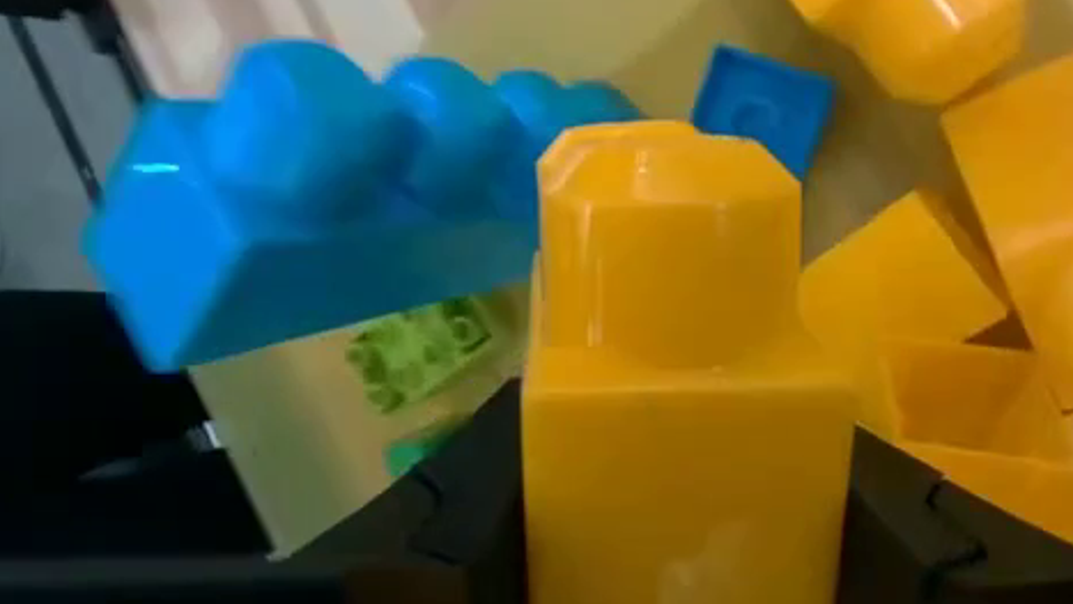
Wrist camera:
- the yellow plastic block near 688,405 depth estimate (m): 0.069
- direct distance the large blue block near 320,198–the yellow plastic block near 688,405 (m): 0.076
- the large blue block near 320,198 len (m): 0.125
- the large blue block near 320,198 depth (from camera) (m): 0.119
